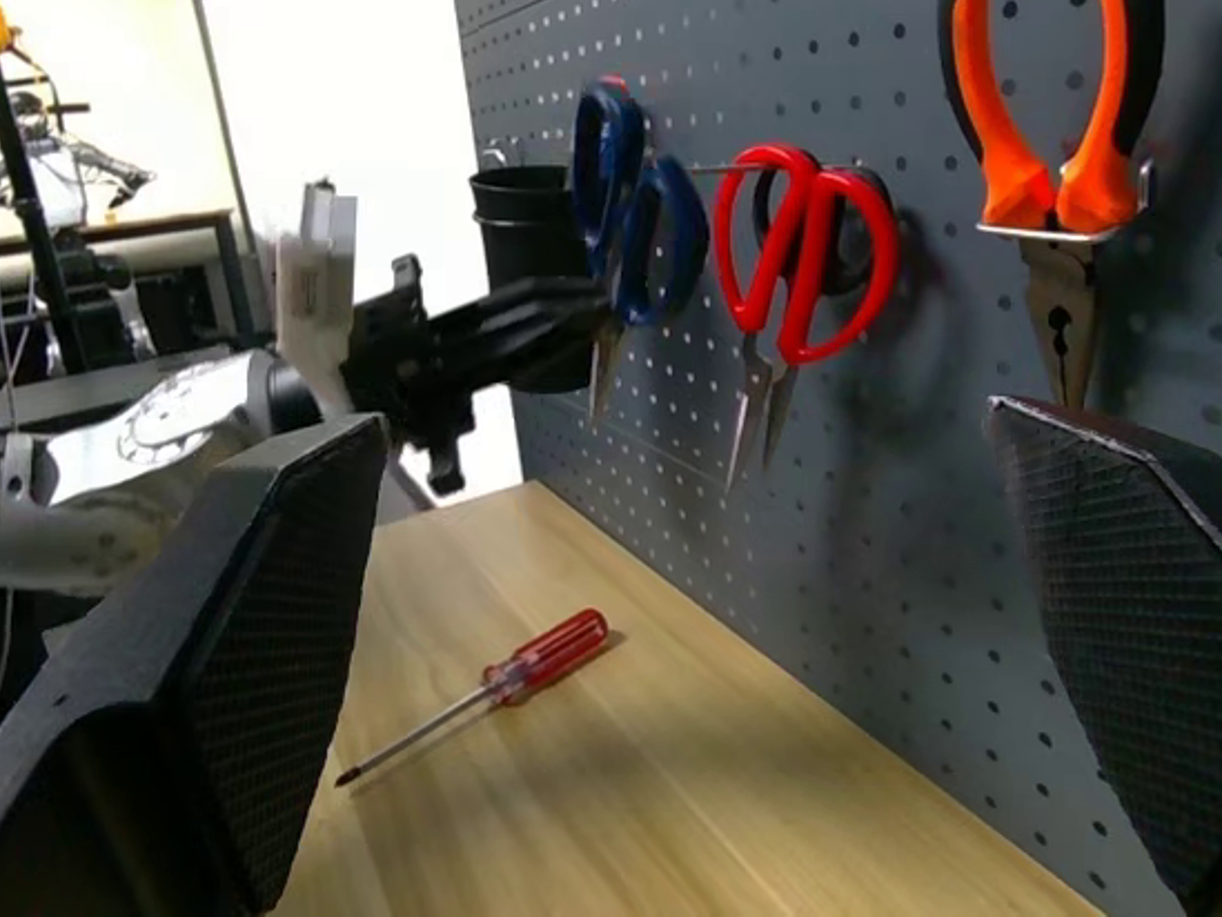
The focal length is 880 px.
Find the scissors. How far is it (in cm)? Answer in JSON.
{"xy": [802, 239], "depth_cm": 35.4}
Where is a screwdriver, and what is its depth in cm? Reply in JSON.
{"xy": [539, 662], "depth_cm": 52.9}
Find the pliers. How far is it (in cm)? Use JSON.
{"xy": [1062, 221], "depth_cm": 24.8}
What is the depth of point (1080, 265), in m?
0.25
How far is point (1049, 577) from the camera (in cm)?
9.2
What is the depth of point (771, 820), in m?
0.40
